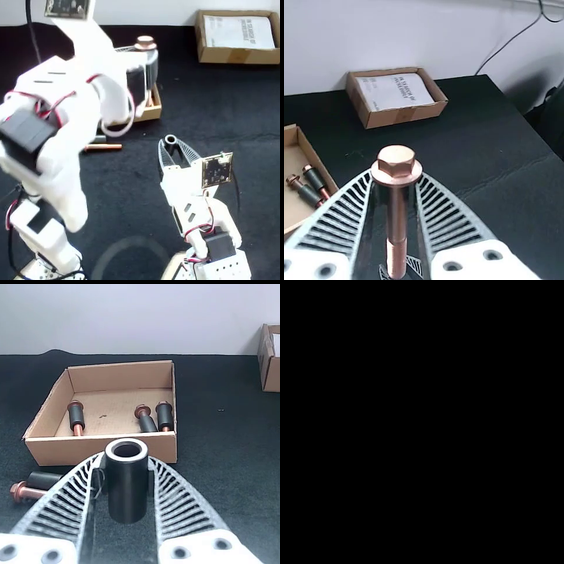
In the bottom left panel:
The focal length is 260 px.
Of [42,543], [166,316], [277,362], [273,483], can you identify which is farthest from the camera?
[166,316]

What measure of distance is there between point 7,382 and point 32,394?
3.31 inches

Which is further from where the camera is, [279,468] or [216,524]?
[279,468]

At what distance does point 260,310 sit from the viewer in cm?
40.2

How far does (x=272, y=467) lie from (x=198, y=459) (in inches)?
2.80

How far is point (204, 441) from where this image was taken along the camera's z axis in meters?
0.306

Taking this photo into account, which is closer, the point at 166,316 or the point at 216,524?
the point at 216,524

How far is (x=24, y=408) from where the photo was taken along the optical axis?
40.0 centimetres

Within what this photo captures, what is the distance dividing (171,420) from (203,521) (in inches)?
8.47

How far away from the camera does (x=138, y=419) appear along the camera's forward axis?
343 millimetres

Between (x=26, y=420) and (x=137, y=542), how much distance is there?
242mm

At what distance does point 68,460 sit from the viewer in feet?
0.938

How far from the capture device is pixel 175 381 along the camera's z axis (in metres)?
0.416

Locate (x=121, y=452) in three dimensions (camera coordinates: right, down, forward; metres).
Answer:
(-0.009, 0.014, 0.128)

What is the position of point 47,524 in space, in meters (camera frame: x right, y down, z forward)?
(-0.030, 0.032, 0.086)

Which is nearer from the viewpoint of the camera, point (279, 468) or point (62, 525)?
point (62, 525)

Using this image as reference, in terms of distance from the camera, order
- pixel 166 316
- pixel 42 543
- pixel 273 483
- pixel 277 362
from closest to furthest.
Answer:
pixel 42 543 < pixel 273 483 < pixel 277 362 < pixel 166 316

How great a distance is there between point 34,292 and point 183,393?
1.030 ft

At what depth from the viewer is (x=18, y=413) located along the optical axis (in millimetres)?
391

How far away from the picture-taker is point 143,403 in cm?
36.9

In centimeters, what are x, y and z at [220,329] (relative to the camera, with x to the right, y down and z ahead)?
(13.1, -15.4, 43.4)

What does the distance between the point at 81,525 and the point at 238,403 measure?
0.310 meters

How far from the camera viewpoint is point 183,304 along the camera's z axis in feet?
1.375
